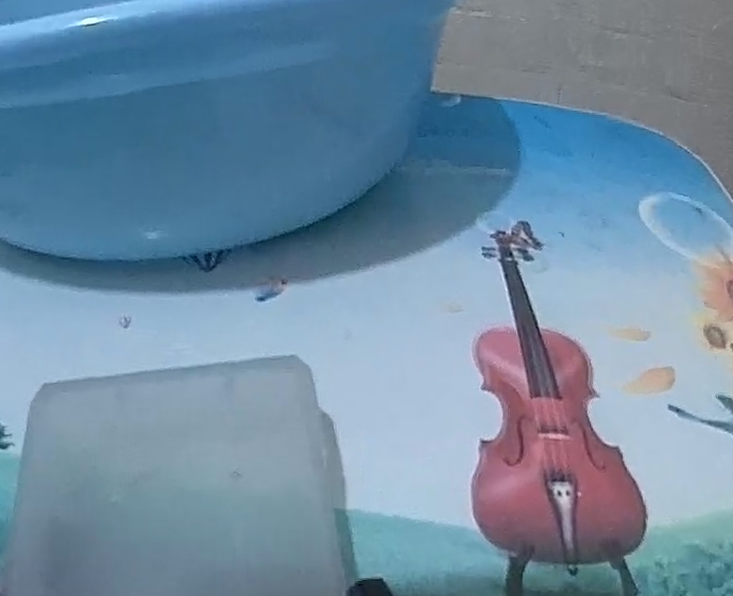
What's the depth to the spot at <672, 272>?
0.221m
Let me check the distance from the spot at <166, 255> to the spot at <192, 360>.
0.038m
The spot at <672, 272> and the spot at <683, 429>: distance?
0.075m
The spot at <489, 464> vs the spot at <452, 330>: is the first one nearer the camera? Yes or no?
yes
